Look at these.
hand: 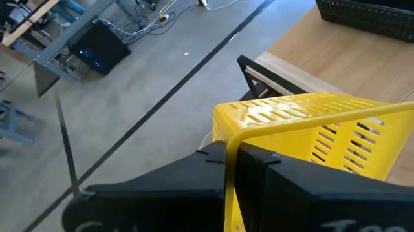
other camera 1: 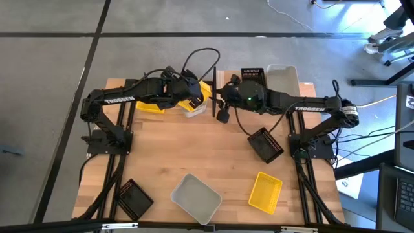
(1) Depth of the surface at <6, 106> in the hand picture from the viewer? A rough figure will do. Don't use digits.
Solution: Two hundred ninety-six centimetres
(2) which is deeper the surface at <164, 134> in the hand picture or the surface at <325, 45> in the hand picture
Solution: The surface at <164, 134> in the hand picture
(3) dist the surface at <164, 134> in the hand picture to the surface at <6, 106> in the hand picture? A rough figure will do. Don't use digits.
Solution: Two hundred eighty-three centimetres
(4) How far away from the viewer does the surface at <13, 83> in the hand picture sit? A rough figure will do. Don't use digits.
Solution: Three hundred ninety centimetres
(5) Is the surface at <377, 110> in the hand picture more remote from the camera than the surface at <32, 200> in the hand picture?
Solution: No
